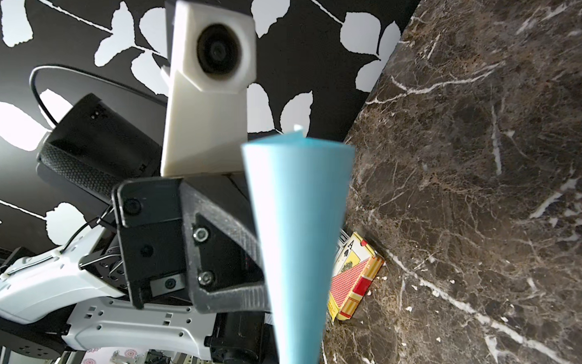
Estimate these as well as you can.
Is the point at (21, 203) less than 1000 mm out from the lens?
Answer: Yes
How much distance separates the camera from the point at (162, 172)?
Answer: About 149 mm
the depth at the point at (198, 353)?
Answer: About 353 mm
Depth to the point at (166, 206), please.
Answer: About 136 mm
